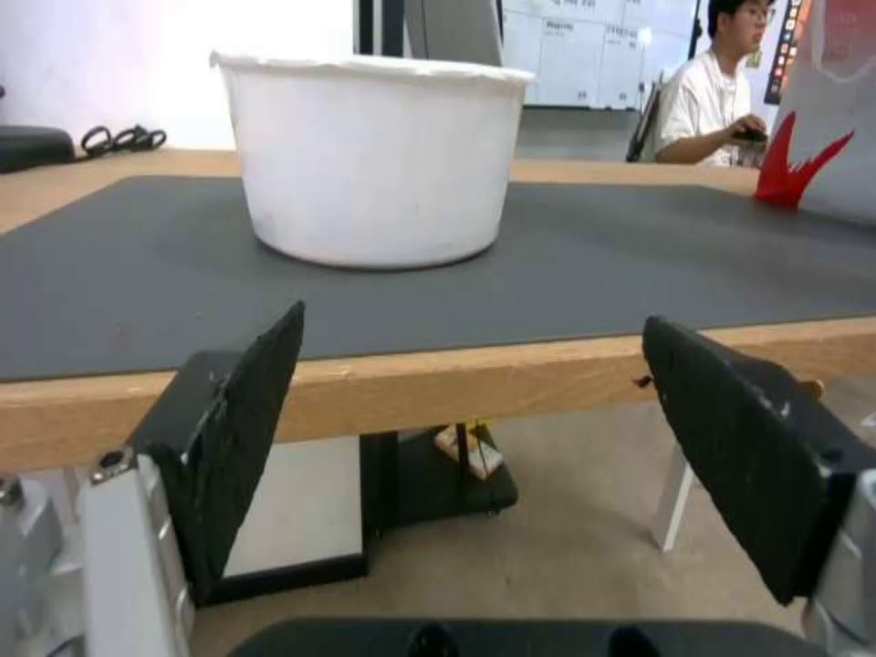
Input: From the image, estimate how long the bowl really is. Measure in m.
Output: 0.184
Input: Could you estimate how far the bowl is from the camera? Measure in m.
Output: 0.257
